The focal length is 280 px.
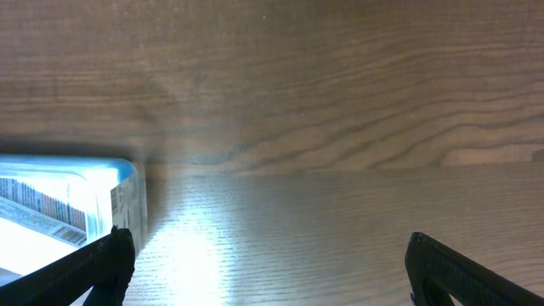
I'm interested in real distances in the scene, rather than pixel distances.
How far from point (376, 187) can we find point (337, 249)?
8.2 centimetres

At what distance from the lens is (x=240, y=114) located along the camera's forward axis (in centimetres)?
27.8

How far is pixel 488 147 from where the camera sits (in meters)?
0.293

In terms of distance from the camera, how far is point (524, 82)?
28.3cm

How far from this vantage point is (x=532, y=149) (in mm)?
295

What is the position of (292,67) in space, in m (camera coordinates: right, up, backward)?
(0.023, 0.083, -0.272)

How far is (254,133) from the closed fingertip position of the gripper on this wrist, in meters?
0.195

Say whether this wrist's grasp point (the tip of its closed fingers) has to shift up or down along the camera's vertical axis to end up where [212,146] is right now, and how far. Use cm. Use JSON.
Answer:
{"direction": "up", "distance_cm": 4.0}

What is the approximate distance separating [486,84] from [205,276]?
36.3 centimetres

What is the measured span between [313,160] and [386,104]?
9.4 cm

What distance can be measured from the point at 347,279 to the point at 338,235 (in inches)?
2.17

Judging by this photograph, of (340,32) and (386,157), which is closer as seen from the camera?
(340,32)

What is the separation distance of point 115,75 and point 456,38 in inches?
13.40

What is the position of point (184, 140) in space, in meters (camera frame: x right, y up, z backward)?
(-0.087, 0.011, -0.280)

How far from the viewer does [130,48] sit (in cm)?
26.3

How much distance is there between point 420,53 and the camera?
274 mm

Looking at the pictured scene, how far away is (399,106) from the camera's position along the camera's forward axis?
282 mm

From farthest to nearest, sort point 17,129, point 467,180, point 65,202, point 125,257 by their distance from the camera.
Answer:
1. point 467,180
2. point 17,129
3. point 65,202
4. point 125,257

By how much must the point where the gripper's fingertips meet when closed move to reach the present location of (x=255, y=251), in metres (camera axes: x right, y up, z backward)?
(-0.015, -0.075, -0.209)

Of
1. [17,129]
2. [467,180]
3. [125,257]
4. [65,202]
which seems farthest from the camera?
[467,180]

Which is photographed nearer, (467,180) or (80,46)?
(80,46)

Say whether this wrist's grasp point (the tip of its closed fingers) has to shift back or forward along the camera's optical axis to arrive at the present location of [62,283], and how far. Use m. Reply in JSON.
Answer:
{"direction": "back", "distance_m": 0.031}

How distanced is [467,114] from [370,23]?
0.140 metres

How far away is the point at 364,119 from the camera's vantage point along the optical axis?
0.930 ft

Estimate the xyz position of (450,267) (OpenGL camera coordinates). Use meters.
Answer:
(0.048, -0.031, -0.073)

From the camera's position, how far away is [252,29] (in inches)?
10.43
